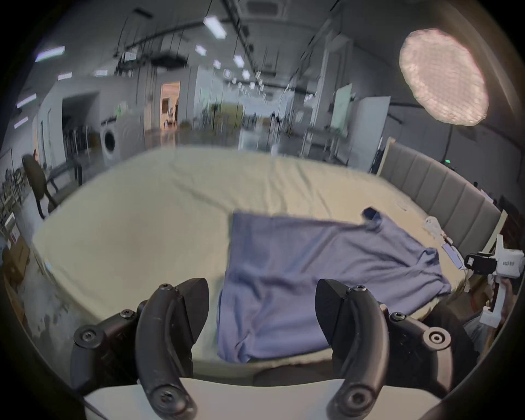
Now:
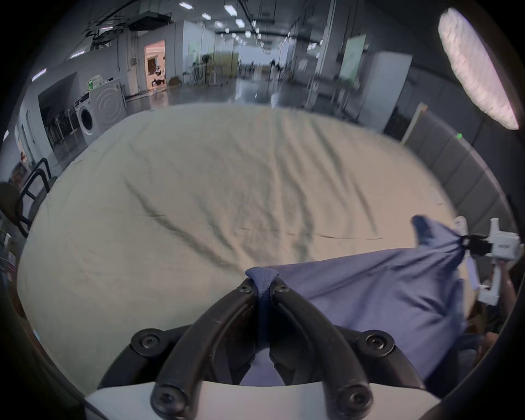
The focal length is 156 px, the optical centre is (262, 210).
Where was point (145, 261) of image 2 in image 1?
[199, 212]
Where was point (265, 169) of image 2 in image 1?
[264, 185]
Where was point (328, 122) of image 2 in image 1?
[310, 164]
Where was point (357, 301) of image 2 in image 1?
[316, 236]
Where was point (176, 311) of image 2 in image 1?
[217, 230]
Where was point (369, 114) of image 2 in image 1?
[356, 158]
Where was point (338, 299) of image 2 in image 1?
[303, 233]
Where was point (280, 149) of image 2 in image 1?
[273, 177]
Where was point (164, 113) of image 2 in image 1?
[191, 150]
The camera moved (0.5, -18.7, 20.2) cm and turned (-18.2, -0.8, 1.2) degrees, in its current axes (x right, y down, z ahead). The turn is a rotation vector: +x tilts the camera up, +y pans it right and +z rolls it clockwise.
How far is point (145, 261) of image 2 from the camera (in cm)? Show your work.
In image 1: (199, 212)
Lens distortion: too large to triangulate
Depth ~ 17.5 cm
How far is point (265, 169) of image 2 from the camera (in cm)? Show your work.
In image 1: (264, 185)
Lens distortion: small
With the camera's turn undone = (264, 185) rotated by (18.2, 0.8, -1.2) degrees = (265, 129)
Shift in y = 129 - 169 = -40 px
Pixels from centre = 129 - 210 = -81 px
Depth = (focal length * move down - pixels from centre * move ahead) / shift = (156 * (-18.7) - (-81) * 20.2) / (-40) = (-2917.2 - (-1636.2)) / (-40) = -1281 / (-40) = 32.0 cm
